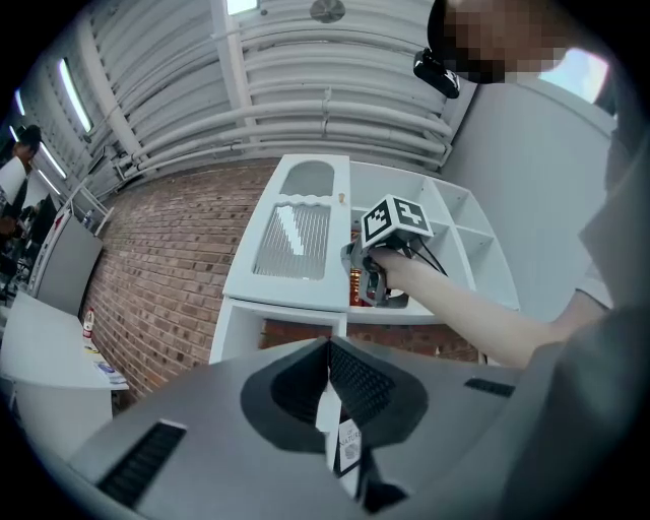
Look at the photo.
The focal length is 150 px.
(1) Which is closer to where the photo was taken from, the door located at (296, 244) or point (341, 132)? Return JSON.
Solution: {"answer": "door located at (296, 244)"}
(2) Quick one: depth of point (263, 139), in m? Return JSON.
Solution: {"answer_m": 1.066}
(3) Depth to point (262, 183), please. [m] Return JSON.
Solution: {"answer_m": 1.016}
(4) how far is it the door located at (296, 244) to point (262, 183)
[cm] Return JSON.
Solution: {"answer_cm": 90.0}
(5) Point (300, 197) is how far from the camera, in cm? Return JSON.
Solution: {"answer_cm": 46.8}
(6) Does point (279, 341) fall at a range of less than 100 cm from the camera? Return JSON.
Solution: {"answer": true}
